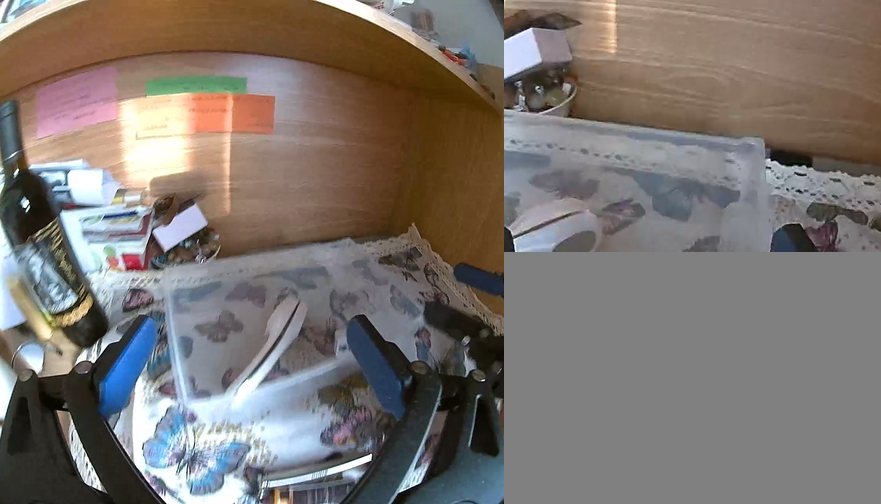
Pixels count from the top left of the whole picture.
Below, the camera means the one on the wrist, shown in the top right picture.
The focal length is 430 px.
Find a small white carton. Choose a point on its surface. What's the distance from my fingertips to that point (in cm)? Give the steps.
Where the fingertips would meet: pixel (644, 242), depth ≈ 12.9 cm
Small white carton: pixel (519, 57), depth ≈ 37.2 cm
Ahead = object depth - fingertip depth = 37.2 - 12.9 = 24.3 cm
Right of the fingertips ≈ -11.1 cm
Down from the fingertips ≈ -9.7 cm
Distance = √(ahead² + right² + down²) = √(24.3² + (-11.1)² + (-9.7)²) = 28.4 cm
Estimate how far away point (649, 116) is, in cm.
44.8
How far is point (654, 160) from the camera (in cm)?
37.7
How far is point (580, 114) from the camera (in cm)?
46.6
